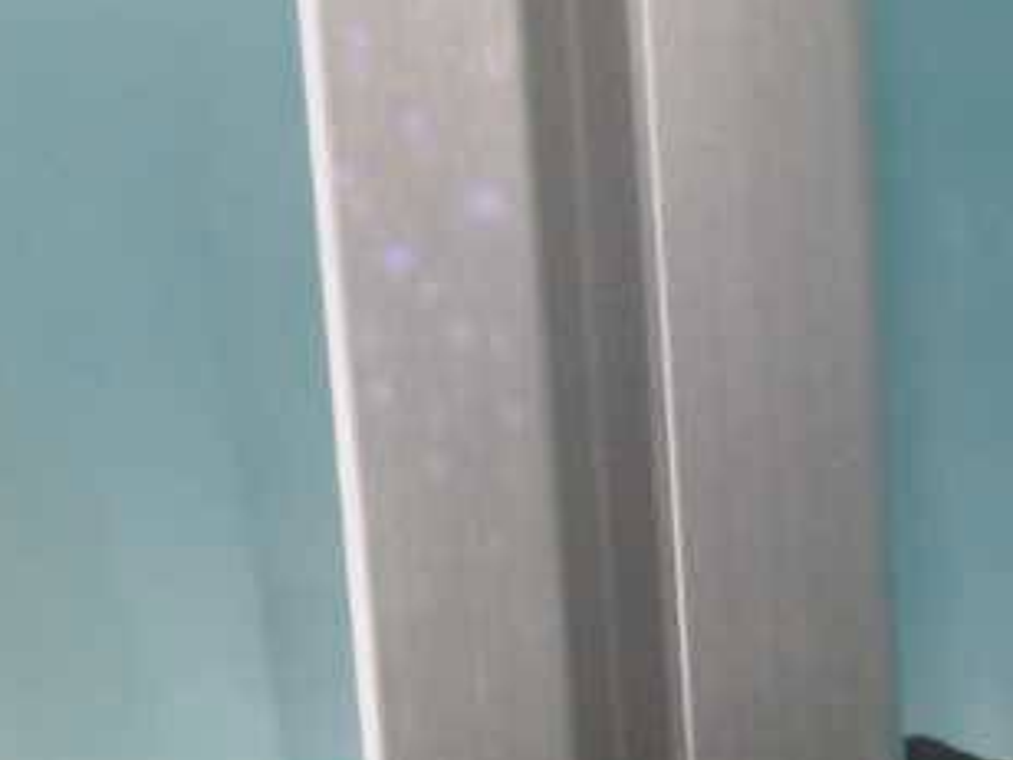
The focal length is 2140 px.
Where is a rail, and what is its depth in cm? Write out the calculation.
Pixel: (603, 521)
Opposite edges: (358, 643), (890, 613)
Span in the image = sqrt((890 - 358)^2 + (643 - 613)^2) = 533 px
True span: about 2.7 cm
Depth = focal length * true span / span in the image = 2140 * 2.7 / 533 = 10.8 cm
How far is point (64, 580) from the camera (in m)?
0.53
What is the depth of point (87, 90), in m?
0.50
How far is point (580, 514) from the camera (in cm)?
10.7
